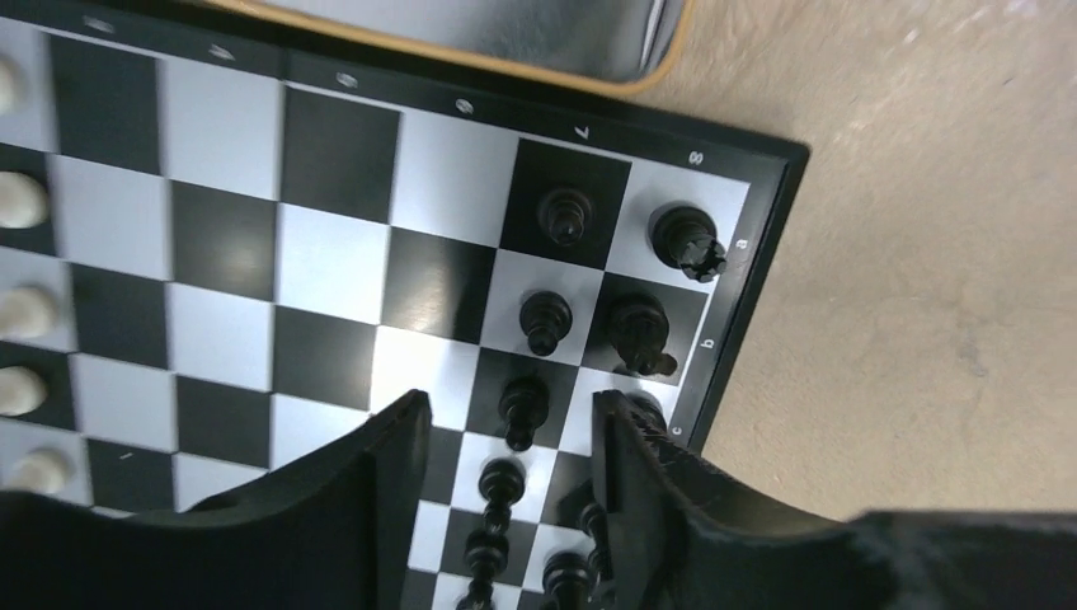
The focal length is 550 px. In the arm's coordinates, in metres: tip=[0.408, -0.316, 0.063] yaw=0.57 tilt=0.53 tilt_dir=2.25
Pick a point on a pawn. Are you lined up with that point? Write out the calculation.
Pawn: at (544, 311)
Spot straight below the gripper: (525, 368)
Offset right in the image: about 0.006 m
Offset up in the image: about 0.020 m
Image right, in the arm's axes = (cos(yaw), sin(yaw)) = (cos(0.57), sin(0.57)) = (0.842, 0.540)
Image up, in the arm's axes = (-sin(yaw), cos(yaw)) = (-0.540, 0.842)
Move = offset right * image right + offset up * image up = 0.006 * (0.842, 0.540) + 0.020 * (-0.540, 0.842) = (-0.006, 0.020) m
Goal = tip + move = (0.408, -0.316) + (-0.006, 0.020) = (0.402, -0.296) m
Length of the move = sqrt((-0.006)^2 + 0.020^2) = 0.021 m
Lined up (within 0.02 m)? 0.021 >= 0.02, so no
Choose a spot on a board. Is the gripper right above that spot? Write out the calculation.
Board: at (290, 254)
Spot straight below the gripper: (525, 368)
Offset right in the image: about -0.069 m
Offset up in the image: about 0.035 m
Image right, in the arm's axes = (cos(yaw), sin(yaw)) = (cos(0.57), sin(0.57)) = (0.842, 0.540)
Image up, in the arm's axes = (-sin(yaw), cos(yaw)) = (-0.540, 0.842)
Move = offset right * image right + offset up * image up = -0.069 * (0.842, 0.540) + 0.035 * (-0.540, 0.842) = (-0.077, -0.008) m
Goal = tip + move = (0.408, -0.316) + (-0.077, -0.008) = (0.331, -0.324) m
Length of the move = sqrt((-0.077)^2 + (-0.008)^2) = 0.077 m
Lined up (within 0.02 m)? 0.077 >= 0.02, so no
